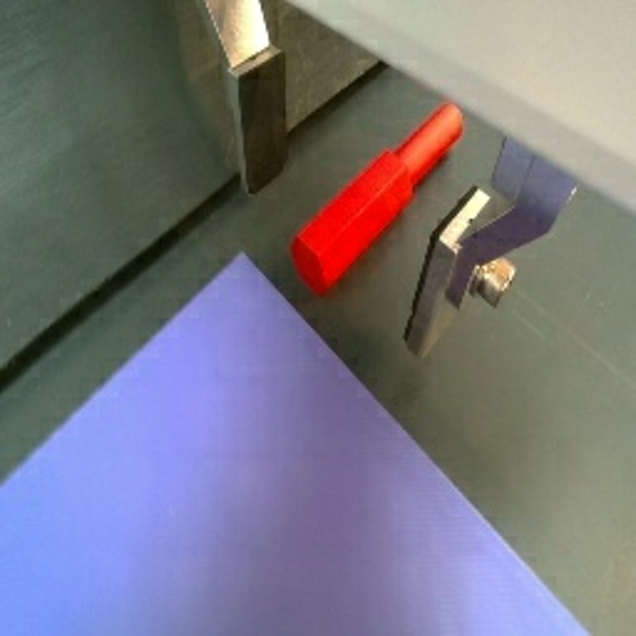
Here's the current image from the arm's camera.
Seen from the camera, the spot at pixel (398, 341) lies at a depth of 15.3cm.
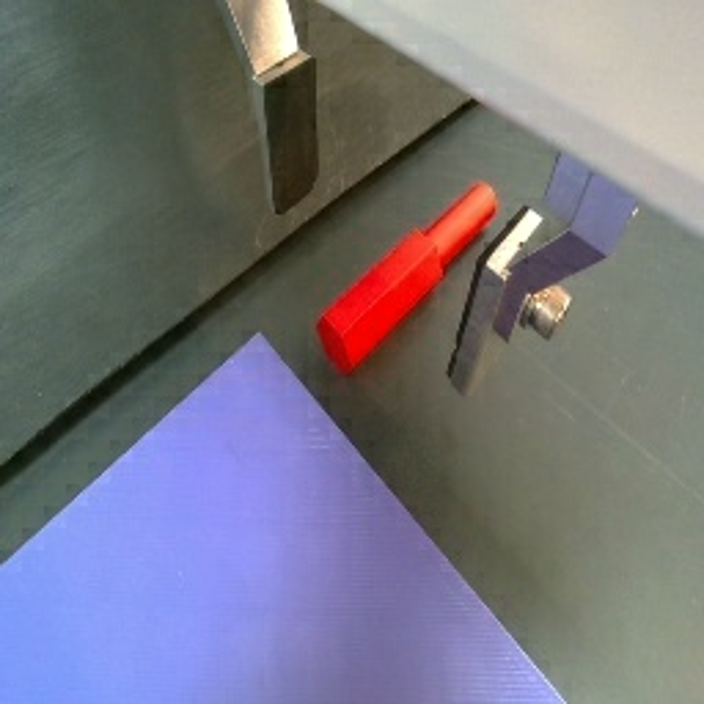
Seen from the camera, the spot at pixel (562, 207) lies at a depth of 9.8cm.
